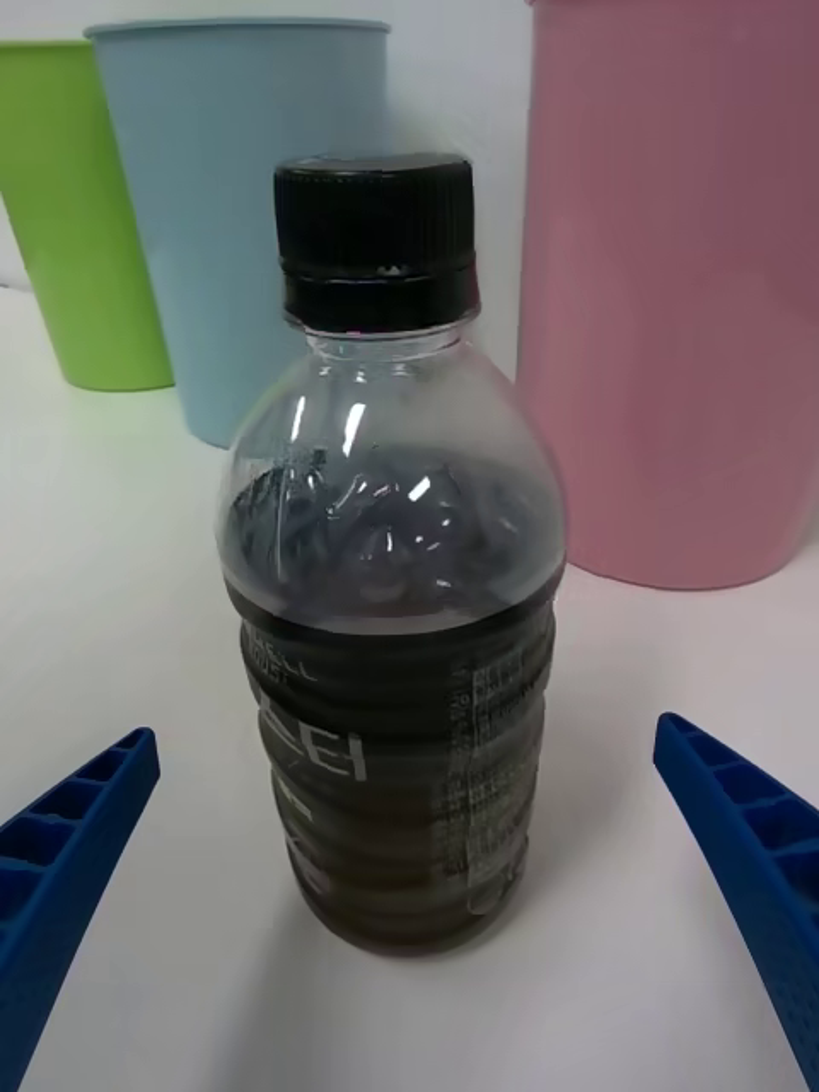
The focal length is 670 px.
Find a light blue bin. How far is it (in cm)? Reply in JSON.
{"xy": [200, 133], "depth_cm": 33.0}
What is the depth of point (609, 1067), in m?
0.157
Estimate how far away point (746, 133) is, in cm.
20.6
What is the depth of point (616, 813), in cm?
21.2
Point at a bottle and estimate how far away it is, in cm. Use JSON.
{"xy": [391, 551], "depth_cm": 10.3}
